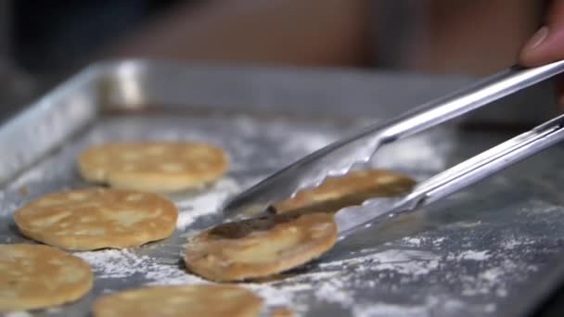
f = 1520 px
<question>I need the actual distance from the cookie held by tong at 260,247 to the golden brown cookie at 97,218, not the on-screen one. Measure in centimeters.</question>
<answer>approximately 9.2 centimeters</answer>
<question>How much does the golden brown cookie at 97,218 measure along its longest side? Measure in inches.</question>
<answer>approximately 3.0 inches</answer>
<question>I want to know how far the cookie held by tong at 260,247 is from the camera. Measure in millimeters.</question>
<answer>approximately 661 millimeters</answer>
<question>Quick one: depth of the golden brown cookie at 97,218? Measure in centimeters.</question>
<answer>approximately 71.1 centimeters</answer>
